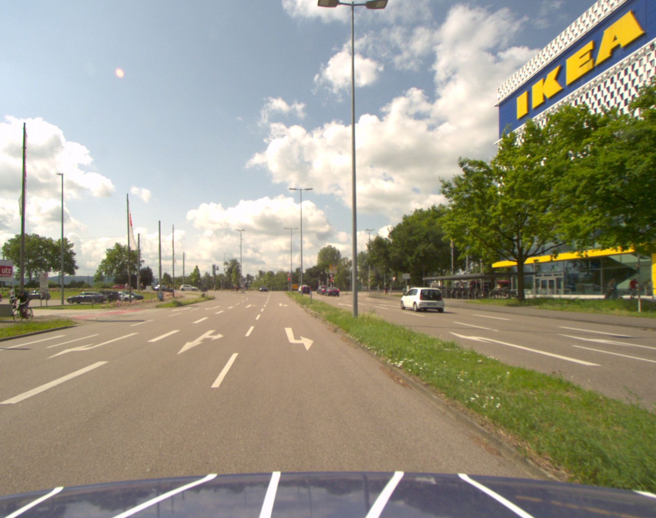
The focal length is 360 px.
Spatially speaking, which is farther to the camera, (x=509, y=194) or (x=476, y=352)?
(x=509, y=194)

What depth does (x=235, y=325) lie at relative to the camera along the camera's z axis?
15393mm

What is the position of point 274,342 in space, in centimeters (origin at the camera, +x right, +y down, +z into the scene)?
(-169, 252, 1061)

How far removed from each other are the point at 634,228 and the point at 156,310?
30.6 m

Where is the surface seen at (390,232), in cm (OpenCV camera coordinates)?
(877, -378, 5770)

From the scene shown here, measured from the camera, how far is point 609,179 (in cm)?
1881

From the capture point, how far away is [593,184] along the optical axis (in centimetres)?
1921

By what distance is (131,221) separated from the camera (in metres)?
35.2

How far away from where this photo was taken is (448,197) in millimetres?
34092

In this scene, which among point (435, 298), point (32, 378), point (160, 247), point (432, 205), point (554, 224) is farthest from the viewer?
point (432, 205)

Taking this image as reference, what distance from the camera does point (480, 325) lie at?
15606 mm

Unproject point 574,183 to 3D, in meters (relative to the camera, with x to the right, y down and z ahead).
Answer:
(11.52, -3.50, 19.77)

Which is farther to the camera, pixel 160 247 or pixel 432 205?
pixel 432 205

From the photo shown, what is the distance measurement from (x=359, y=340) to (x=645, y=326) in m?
14.0

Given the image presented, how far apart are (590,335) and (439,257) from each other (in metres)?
45.1

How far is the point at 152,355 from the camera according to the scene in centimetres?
864

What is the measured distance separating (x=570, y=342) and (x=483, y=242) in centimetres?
2233

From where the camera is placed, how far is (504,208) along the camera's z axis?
2816cm

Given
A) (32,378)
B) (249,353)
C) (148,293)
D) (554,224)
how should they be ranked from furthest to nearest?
(148,293) → (554,224) → (249,353) → (32,378)

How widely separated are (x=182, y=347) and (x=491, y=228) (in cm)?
2804

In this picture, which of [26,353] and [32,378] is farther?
[26,353]

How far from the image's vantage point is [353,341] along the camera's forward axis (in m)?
9.43

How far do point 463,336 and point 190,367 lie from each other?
8.53 metres
